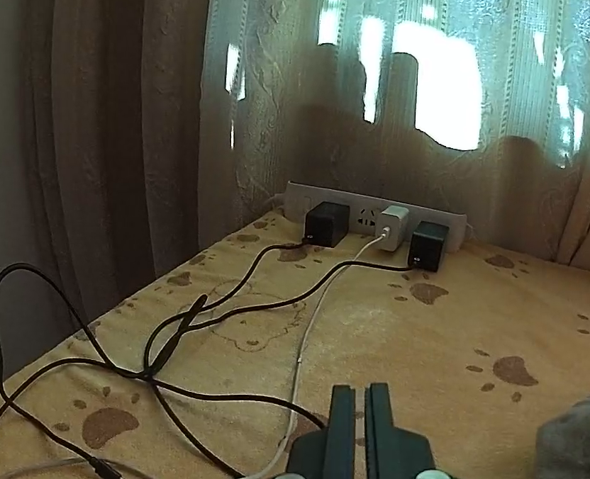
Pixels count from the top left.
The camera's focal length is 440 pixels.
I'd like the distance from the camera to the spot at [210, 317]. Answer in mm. I'd say 394 millimeters.
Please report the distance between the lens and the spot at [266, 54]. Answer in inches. About 22.2 inches from the camera.
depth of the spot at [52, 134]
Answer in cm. 77.6 centimeters, roughly.
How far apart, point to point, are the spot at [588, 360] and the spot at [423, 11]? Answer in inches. Around 18.0 inches, point to point.
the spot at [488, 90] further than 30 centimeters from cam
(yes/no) yes
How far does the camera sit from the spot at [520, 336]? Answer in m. Depth: 0.371 meters.
